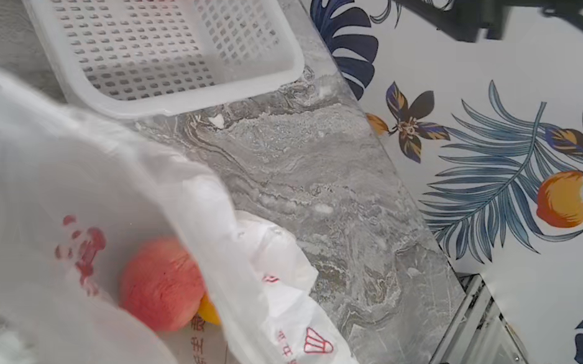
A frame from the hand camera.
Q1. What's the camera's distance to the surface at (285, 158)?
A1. 0.550 metres

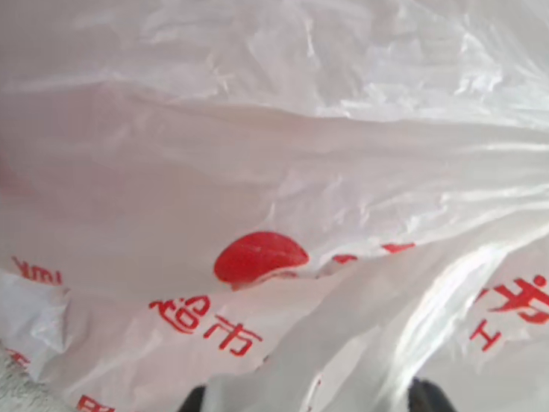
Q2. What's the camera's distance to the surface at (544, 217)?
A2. 0.101 metres

